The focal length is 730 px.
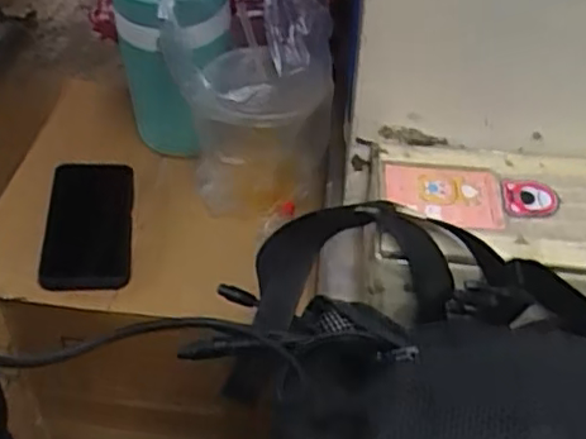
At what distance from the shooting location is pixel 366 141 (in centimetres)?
54.5

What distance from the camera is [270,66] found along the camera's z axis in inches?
24.14

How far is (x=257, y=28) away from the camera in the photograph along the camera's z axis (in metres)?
0.671

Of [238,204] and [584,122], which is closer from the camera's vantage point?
[584,122]

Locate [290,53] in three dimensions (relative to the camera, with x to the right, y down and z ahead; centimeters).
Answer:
(-0.2, -13.8, 60.2)

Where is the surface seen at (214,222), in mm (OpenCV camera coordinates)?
(-78, 2, 718)

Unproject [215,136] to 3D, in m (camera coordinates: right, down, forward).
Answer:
(-0.070, -0.076, 0.657)

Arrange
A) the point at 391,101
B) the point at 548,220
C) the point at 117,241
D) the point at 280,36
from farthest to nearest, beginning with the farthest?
the point at 117,241 > the point at 280,36 > the point at 391,101 > the point at 548,220

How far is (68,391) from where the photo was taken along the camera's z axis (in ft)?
2.383

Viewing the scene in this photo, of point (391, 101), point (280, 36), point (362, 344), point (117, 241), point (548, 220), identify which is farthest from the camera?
point (117, 241)

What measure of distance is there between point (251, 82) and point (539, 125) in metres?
0.233

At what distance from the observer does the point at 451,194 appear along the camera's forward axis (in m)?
0.490

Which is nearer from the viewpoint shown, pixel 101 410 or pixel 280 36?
pixel 280 36

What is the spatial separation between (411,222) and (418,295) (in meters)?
0.050

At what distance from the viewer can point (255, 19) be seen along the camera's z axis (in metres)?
0.662

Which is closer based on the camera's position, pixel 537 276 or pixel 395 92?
pixel 537 276

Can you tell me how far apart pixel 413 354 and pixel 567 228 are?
0.458ft

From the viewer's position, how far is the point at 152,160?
0.774 m

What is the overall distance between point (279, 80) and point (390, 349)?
0.914 feet

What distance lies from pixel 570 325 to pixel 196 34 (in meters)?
0.409

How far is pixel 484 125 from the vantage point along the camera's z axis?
1.719 ft

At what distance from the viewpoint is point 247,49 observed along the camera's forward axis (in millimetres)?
678

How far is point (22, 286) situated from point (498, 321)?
413mm
